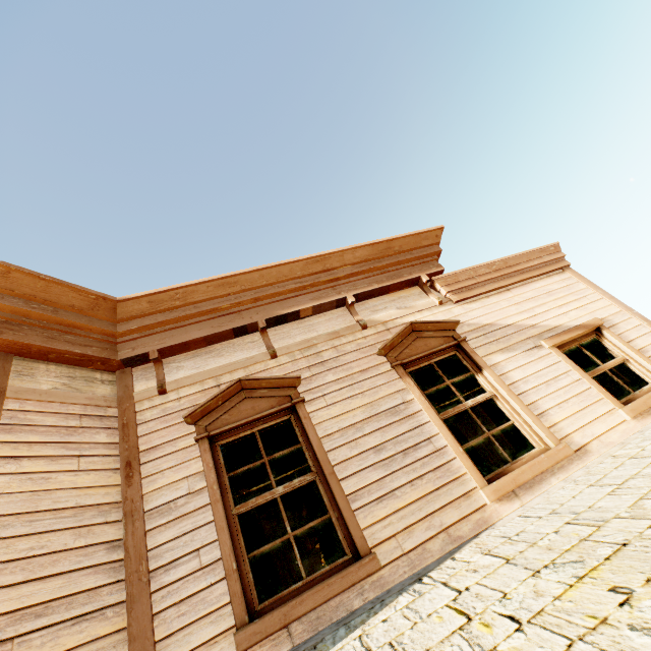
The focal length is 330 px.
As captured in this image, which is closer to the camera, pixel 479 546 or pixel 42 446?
pixel 479 546

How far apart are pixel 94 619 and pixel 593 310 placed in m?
7.28

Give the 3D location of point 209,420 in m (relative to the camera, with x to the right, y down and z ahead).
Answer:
(-1.33, 1.09, 3.72)

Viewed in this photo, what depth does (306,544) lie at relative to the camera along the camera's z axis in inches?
472

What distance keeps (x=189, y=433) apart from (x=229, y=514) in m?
0.97

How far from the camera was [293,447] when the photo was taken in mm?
3674

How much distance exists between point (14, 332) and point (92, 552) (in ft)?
7.49

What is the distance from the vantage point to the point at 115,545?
286 centimetres

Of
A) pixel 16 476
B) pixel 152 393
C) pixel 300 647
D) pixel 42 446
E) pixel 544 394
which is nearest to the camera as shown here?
pixel 300 647

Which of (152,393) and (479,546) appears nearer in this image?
(479,546)

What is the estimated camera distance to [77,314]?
3840 mm

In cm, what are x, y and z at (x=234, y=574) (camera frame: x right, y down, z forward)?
(-78, 214, 279)

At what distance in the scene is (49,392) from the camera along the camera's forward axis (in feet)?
11.0

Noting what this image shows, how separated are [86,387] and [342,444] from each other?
2964 mm

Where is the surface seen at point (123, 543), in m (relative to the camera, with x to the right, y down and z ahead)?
(-1.79, 1.94, 2.89)

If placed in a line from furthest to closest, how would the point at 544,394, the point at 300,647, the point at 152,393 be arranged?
1. the point at 544,394
2. the point at 152,393
3. the point at 300,647

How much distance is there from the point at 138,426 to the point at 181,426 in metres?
0.47

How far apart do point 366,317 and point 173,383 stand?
9.26 ft

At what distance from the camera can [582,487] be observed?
306cm

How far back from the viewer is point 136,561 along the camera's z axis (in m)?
2.81

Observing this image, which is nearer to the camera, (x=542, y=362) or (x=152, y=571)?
(x=152, y=571)

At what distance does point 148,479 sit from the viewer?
3.29 m

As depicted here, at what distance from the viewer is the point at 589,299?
18.3ft
